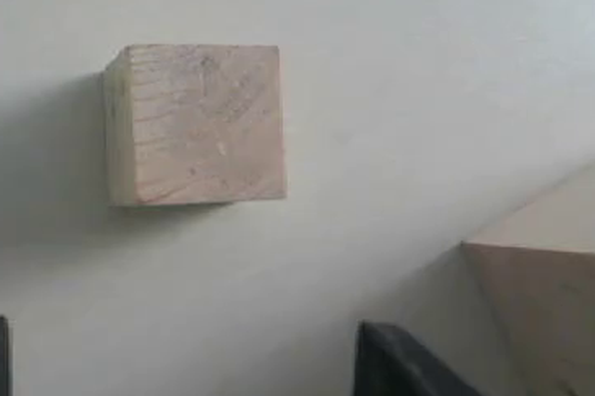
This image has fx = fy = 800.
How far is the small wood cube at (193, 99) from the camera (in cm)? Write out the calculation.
Actual span ≈ 3.7 cm
Edges: (191, 44), (198, 201)
Apparent span = √((198 − 191)² + (201 − 44)²) = 157 px
Depth = focal length × actual span ÷ apparent span = 800 × 3.7 ÷ 157 = 18.9 cm
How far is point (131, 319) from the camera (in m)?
0.224
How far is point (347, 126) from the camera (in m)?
0.245
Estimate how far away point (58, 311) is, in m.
0.219
